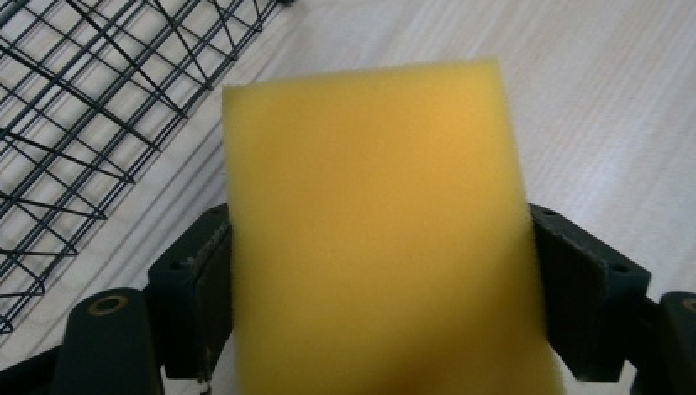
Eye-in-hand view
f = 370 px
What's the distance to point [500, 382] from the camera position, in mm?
The range from the camera to point [500, 382] is 78 mm.
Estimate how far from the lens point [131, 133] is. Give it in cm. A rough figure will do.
The depth of point [131, 133] is 11 cm.
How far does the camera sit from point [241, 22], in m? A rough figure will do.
The range from the camera to point [241, 22] is 0.13 m.
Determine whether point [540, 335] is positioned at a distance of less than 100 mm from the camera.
Yep
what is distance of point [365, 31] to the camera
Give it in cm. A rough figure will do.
Looking through the camera, point [365, 31] is about 13 cm away.
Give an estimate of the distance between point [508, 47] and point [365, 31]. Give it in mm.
The segment joining point [508, 47] and point [365, 31] has a length of 51 mm.
